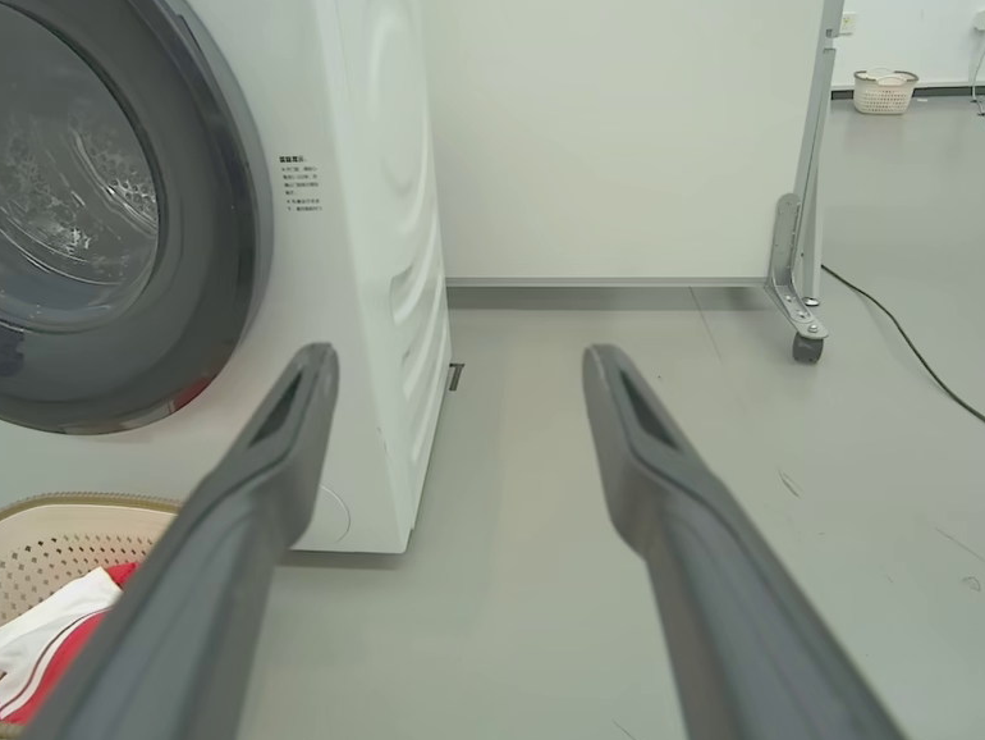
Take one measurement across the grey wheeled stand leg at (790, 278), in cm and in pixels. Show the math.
Actual size ≈ 27.1 cm
Endpoints: (776, 209), (807, 362)
Size in the image = √((807 − 776)² + (362 − 209)²) = 156 px
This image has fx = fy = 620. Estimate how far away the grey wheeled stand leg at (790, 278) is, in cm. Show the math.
Depth = focal length × actual size / size in the image = 620 × 27.1 / 156 = 107.7 cm
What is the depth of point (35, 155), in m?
0.562
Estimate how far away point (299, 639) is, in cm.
66.7
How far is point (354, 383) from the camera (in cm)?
60.0
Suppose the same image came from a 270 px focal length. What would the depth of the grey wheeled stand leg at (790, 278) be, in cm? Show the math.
Depth = focal length × actual size / size in the image = 270 × 27.1 / 156 = 46.9 cm
